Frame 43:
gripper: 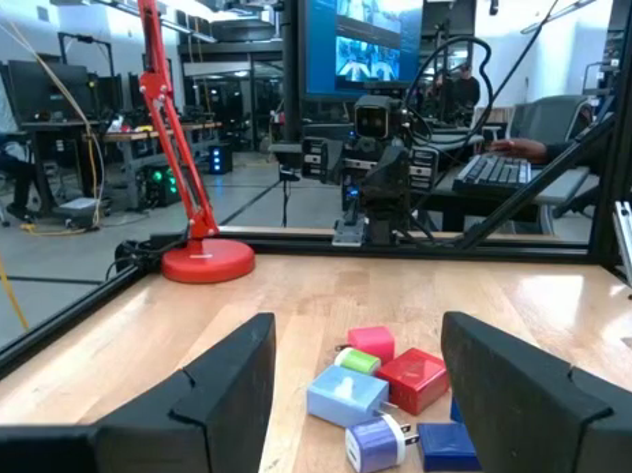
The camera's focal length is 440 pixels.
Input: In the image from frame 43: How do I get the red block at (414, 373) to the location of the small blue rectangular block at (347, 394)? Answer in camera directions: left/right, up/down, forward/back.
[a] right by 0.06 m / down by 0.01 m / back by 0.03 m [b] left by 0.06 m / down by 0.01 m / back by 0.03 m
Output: [b]
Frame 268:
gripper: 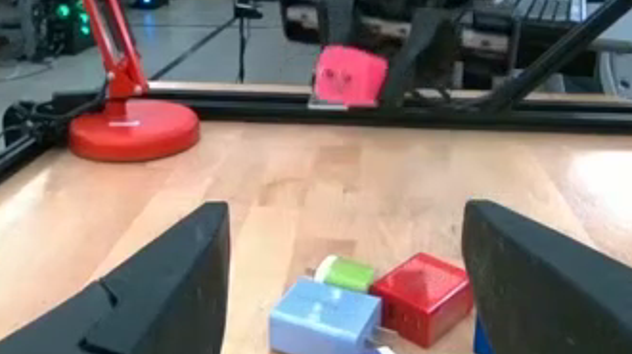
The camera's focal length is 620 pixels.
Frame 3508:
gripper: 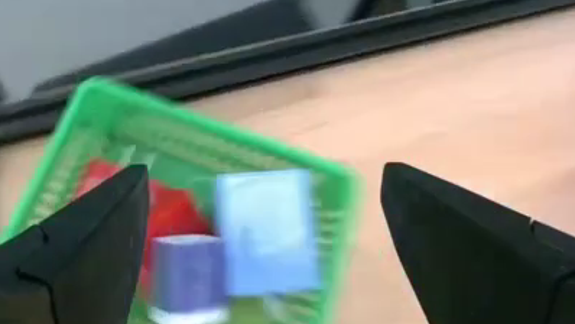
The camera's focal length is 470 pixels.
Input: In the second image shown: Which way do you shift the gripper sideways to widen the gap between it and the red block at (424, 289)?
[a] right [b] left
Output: [b]
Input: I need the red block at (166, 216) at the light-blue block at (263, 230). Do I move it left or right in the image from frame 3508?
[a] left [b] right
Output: [b]
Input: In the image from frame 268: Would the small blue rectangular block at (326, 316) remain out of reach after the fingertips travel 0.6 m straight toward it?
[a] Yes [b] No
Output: [b]
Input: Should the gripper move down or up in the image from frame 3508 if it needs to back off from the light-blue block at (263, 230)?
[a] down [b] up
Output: [b]
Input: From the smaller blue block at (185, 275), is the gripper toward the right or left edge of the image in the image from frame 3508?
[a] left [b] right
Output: [b]
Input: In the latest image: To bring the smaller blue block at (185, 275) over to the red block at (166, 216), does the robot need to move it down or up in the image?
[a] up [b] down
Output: [a]
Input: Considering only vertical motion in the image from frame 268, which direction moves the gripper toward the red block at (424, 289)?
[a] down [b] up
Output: [a]
